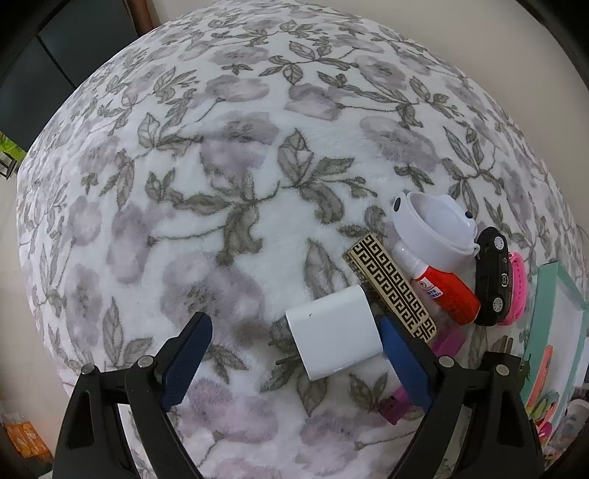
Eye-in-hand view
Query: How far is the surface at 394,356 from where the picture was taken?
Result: 89 millimetres
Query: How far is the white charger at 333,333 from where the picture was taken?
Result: 107 millimetres
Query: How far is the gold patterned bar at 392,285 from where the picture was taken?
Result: 121 millimetres
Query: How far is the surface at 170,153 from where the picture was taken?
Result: 152 millimetres
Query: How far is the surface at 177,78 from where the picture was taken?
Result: 175 millimetres
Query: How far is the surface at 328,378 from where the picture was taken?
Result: 124 millimetres
